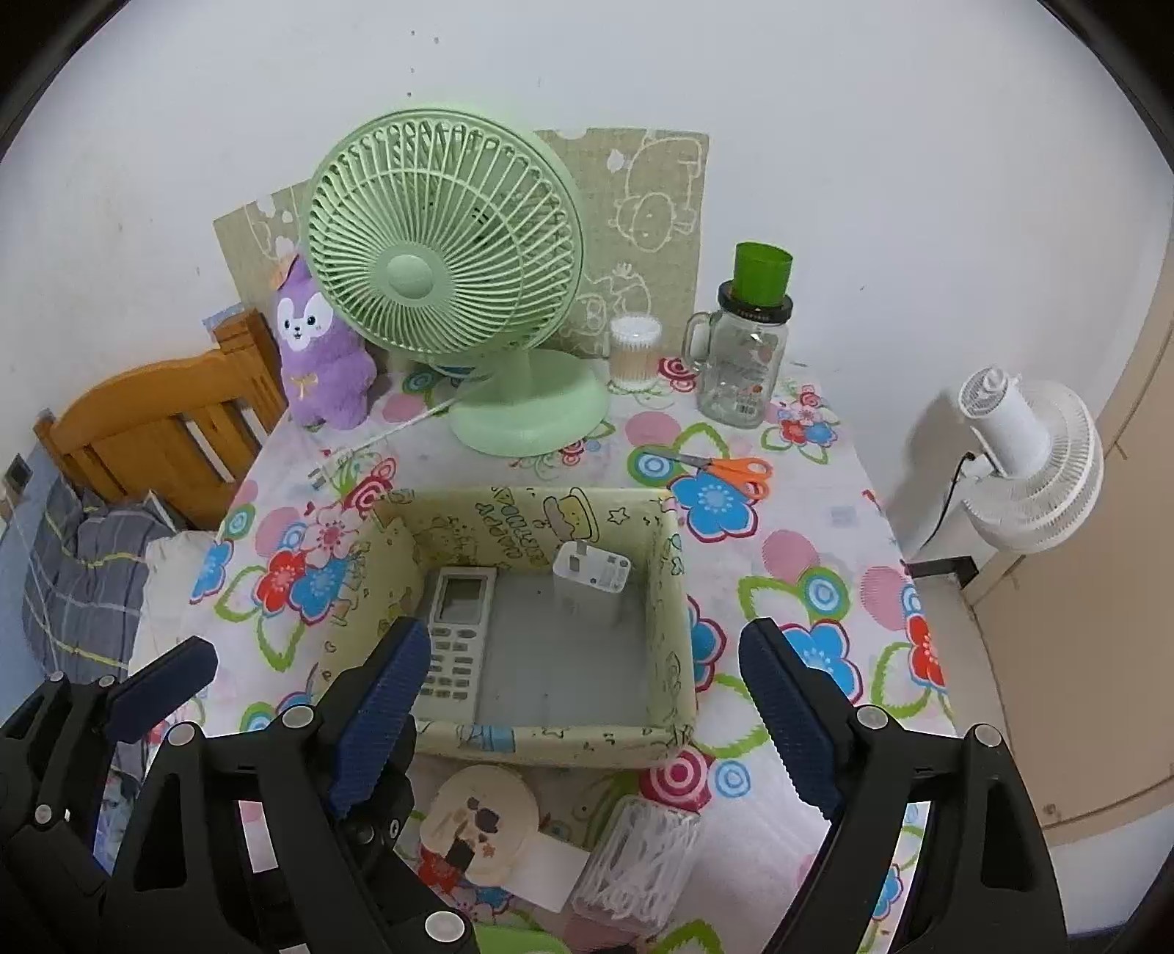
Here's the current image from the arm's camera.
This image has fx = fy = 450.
Suppose a fan blew on the purple plush from the side that faces away from the centre of the picture. Which way would it get pushed, left or right?
=> right
To bring the camera into contact with one of the swab jar or the round compact, which needs more travel?
=> the swab jar
Would 'it's to the right of the white charger plug' be a correct hint for locating the purple plush in this photo?
=> no
To touch the purple plush, would the camera have to travel farther than the round compact is from it?
=> yes
Which of the purple plush or the green desk fan could the wrist camera touch with a longer straight move?
=> the purple plush
Does moving the green desk fan leftward, as the camera sees it, eat into the gap between it and the swab jar?
=> no
